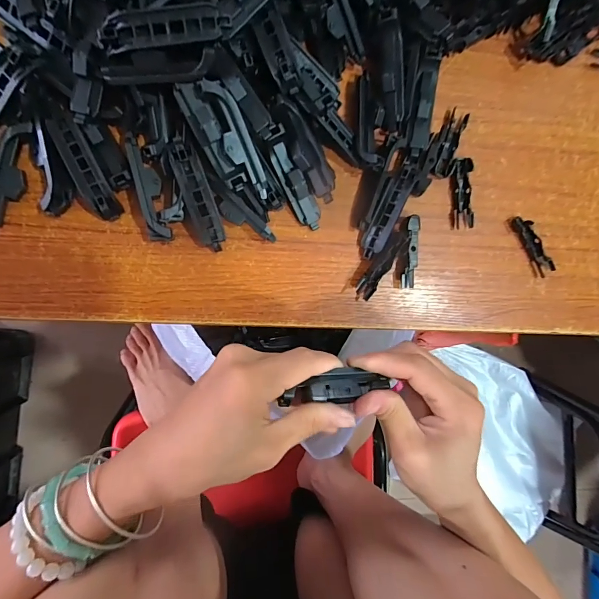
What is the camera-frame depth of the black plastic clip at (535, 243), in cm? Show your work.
Edge pixels: (511, 218), (545, 277)
Real size parallel to the image plane: about 5.6 cm
Size in the image = sqrt((545 - 511)^2 + (277 - 218)^2) = 68 px
Focal length: about 360 px
Distance = focal length * real size / size in the image = 360 * 5.6 / 68 = 29.6 cm
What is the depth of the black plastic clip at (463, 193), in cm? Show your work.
Edge pixels: (458, 158), (459, 228)
Real size parallel to the image plane: about 5.6 cm
Size in the image = sqrt((459 - 458)^2 + (228 - 158)^2) = 70 px
Distance = focal length * real size / size in the image = 360 * 5.6 / 70 = 28.8 cm
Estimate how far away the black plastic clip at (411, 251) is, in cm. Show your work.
Edge pixels: (414, 214), (407, 288)
Real size parallel to the image plane: about 5.8 cm
Size in the image = sqrt((414 - 407)^2 + (288 - 214)^2) = 74 px
Distance = focal length * real size / size in the image = 360 * 5.8 / 74 = 28.2 cm
